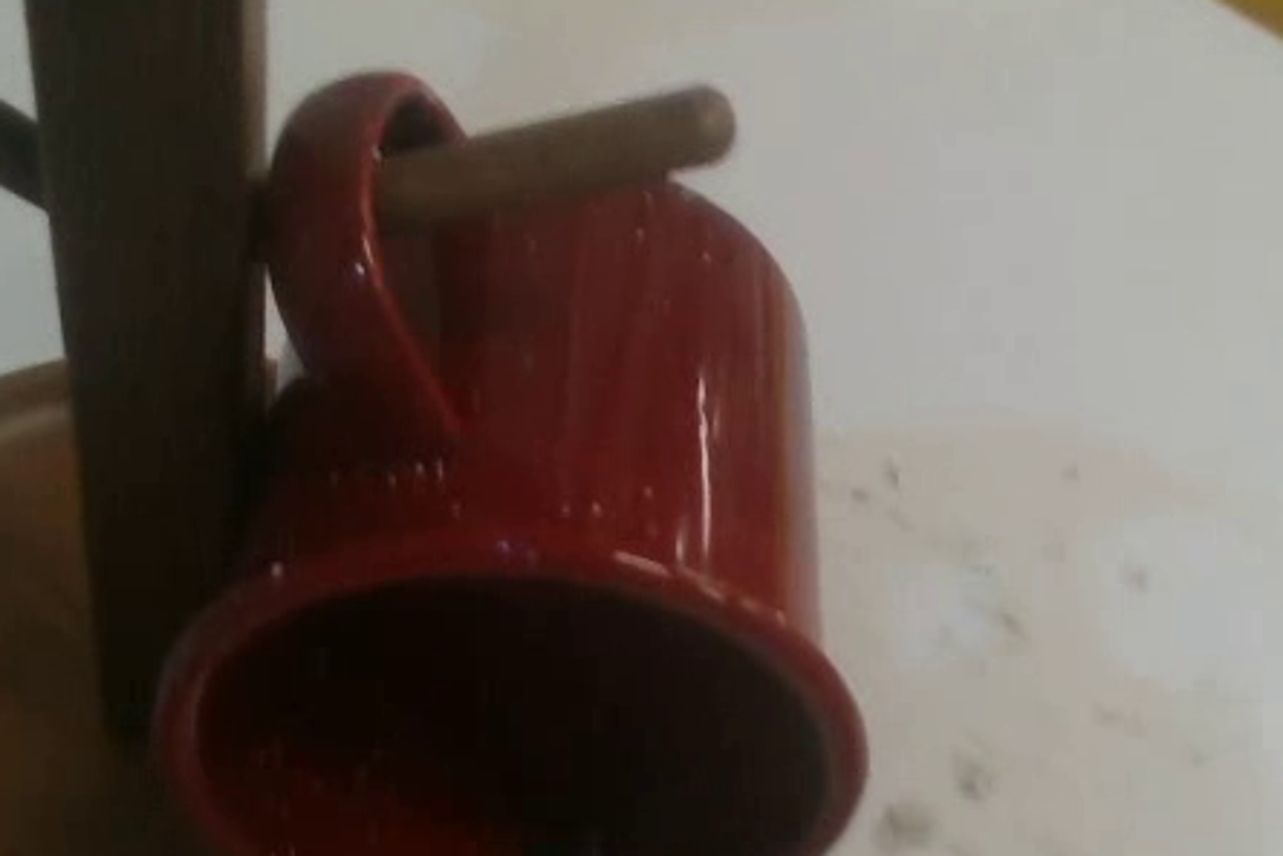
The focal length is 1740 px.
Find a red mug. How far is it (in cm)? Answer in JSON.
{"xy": [518, 608], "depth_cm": 31.6}
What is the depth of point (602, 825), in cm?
29.6
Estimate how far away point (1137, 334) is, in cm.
45.5
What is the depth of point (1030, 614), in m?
0.396
